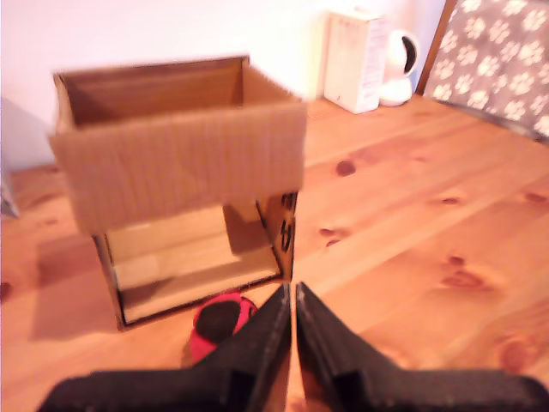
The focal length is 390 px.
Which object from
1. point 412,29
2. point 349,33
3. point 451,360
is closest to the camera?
point 451,360

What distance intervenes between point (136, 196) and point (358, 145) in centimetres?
40.5

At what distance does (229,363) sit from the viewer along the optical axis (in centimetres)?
7.9

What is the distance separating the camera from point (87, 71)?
11.64 inches

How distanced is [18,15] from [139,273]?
13.30 inches

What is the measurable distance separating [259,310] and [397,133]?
567 mm

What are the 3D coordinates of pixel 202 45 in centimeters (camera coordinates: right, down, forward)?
(-10.9, -23.8, 56.3)

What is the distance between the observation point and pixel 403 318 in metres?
0.33

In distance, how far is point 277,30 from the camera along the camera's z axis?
2.018 ft

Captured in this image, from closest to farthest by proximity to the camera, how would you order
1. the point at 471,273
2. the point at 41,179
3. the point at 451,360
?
the point at 451,360 → the point at 471,273 → the point at 41,179

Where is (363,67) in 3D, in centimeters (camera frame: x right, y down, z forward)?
(14.0, -23.0, 63.0)

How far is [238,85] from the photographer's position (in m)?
0.35

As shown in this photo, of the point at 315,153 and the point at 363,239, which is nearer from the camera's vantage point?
the point at 363,239

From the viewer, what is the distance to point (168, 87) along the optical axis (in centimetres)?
32.7

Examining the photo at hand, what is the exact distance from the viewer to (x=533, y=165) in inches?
21.51

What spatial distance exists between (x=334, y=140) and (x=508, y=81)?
11.87 inches

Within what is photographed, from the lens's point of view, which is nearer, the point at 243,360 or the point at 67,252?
the point at 243,360

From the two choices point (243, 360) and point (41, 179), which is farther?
point (41, 179)

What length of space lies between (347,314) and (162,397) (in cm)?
29.5

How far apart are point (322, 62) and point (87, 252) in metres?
0.51

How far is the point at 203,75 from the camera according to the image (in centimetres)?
33.3

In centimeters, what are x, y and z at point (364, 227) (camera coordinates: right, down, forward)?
(9.7, 2.1, 42.8)

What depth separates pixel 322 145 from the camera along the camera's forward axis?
0.58 meters
